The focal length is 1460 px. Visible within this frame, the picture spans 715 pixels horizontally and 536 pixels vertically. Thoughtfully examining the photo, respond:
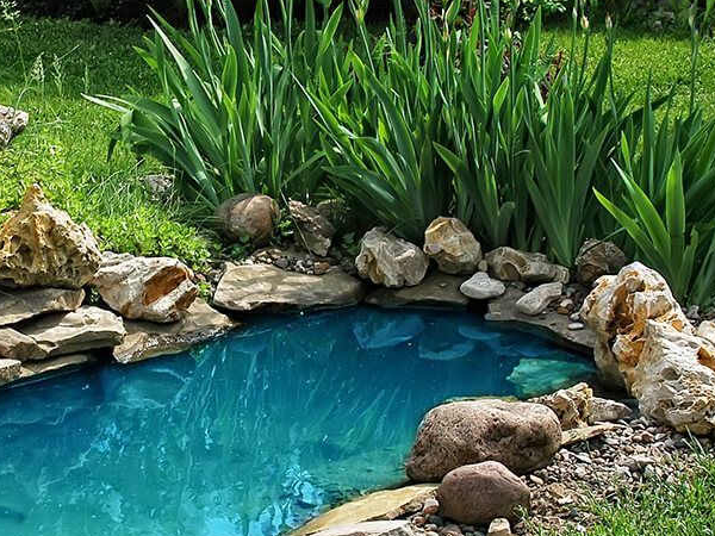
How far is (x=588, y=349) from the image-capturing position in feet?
17.7

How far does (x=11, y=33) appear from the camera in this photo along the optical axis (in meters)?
8.30

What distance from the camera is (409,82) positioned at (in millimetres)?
5681

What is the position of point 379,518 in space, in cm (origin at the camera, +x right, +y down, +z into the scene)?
(6, 69, 405)

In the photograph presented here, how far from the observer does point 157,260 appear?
18.1 ft

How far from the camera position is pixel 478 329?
5673 mm

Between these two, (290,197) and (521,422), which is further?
(290,197)

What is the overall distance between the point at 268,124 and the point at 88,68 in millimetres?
1987

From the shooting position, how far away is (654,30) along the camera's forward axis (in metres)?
8.86

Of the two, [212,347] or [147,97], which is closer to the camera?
[212,347]

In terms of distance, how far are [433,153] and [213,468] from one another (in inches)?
65.9

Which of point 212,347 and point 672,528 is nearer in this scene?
point 672,528

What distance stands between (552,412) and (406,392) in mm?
931

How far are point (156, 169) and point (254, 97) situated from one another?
57 cm

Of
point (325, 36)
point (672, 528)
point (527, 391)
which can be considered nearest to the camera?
point (672, 528)

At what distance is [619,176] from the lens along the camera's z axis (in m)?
5.47

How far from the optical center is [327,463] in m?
4.69

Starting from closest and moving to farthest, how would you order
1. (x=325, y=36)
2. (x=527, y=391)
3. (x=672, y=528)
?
(x=672, y=528)
(x=527, y=391)
(x=325, y=36)

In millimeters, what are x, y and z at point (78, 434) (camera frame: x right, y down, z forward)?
(-940, 561, 4872)

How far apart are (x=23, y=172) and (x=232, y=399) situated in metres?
1.32

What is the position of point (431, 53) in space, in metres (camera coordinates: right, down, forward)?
(0.28, -0.82, 5.60)

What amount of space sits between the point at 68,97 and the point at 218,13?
2.05 meters

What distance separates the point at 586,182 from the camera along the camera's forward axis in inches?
214
